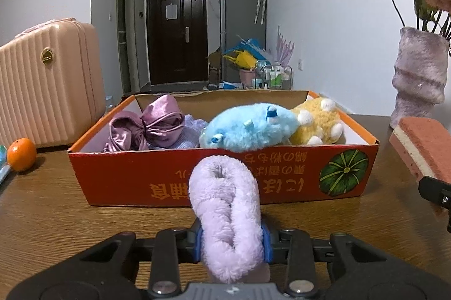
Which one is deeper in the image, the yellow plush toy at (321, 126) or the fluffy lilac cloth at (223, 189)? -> the yellow plush toy
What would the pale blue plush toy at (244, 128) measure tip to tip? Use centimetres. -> around 9.4 centimetres
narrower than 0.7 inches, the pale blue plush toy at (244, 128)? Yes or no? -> no
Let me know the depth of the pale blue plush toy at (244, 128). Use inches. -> around 7.3 inches
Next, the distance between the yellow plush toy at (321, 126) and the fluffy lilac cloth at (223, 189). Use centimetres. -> around 16.4 centimetres
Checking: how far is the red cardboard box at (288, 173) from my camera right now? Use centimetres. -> around 22.2 centimetres
